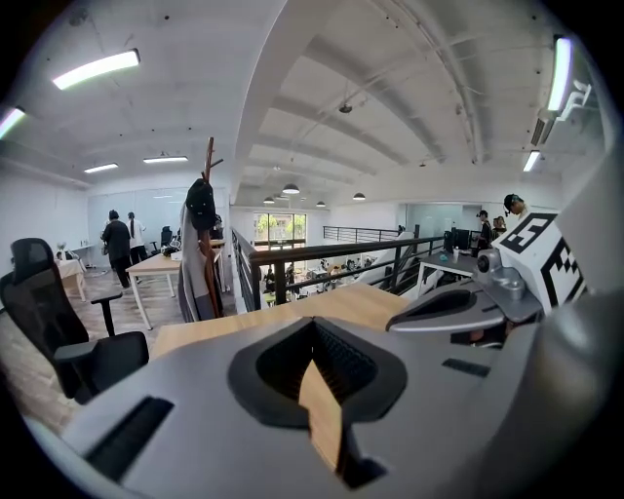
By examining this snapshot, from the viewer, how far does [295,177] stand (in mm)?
5798

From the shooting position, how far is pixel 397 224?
17.250 feet

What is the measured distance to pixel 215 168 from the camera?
12.600 feet

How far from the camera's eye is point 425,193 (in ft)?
14.38

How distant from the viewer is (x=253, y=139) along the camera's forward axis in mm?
1380

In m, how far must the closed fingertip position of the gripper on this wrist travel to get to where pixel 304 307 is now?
0.65

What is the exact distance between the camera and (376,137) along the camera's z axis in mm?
3391

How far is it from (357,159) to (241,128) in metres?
4.79

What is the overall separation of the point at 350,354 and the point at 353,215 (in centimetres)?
651.8

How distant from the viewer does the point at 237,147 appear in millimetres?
1500

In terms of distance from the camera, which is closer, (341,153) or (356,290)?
(356,290)

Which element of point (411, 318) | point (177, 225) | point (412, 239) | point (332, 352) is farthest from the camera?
point (177, 225)

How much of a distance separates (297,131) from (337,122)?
106.8 cm

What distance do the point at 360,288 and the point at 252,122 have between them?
1684mm

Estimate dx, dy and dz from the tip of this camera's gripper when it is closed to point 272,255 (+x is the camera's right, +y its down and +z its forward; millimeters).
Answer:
(-221, -3, 685)

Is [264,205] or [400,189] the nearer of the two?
[400,189]

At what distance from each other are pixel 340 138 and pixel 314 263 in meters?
5.12

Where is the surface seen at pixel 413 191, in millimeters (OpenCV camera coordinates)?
(3843, -2073, 4641)

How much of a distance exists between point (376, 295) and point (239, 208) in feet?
20.74

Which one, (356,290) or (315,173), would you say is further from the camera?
(315,173)

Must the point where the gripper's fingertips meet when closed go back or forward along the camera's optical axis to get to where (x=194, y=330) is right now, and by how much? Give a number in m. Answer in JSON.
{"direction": "forward", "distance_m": 0.340}

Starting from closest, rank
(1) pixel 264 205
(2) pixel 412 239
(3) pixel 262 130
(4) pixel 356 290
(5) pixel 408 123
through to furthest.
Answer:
(4) pixel 356 290 < (2) pixel 412 239 < (5) pixel 408 123 < (3) pixel 262 130 < (1) pixel 264 205

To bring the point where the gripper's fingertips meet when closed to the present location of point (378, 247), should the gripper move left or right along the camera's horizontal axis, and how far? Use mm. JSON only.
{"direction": "right", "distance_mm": 616}

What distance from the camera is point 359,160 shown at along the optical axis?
188.69 inches

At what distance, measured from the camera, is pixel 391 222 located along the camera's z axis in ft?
17.85

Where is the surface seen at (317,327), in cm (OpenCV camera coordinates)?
(0.4, 5.7, 9.5)

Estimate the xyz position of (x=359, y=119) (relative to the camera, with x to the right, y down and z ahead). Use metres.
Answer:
(1.127, -2.987, 2.698)
